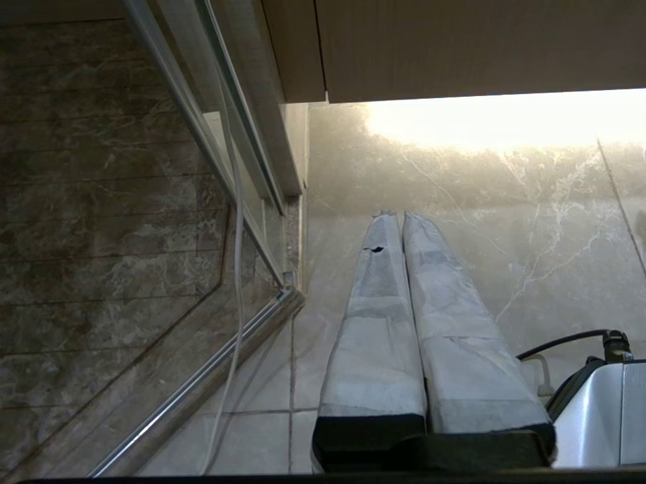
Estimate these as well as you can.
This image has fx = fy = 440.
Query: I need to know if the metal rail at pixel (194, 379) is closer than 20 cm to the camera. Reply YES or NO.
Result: NO
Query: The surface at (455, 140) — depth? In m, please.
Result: around 0.740 m
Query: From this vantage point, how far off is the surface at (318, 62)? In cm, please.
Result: around 52.6 cm
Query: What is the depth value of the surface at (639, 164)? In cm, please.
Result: around 67.4 cm
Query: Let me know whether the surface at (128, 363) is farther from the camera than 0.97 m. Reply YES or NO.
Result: NO
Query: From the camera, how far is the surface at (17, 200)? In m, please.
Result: around 0.724 m
